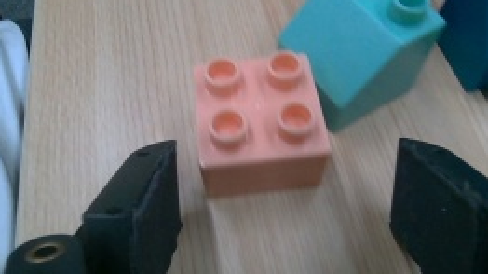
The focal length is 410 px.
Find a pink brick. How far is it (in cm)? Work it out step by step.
Position in the image: (259, 122)
Endpoints: (254, 61), (268, 189)
Span in the image = √((268 − 254)² + (189 − 61)²) = 129 px
Physical span ≈ 3.4 cm
Depth = focal length × physical span ÷ span in the image = 410 × 3.4 ÷ 129 = 10.8 cm
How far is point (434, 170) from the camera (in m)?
0.075
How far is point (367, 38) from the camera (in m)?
0.105
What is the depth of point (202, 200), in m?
0.111
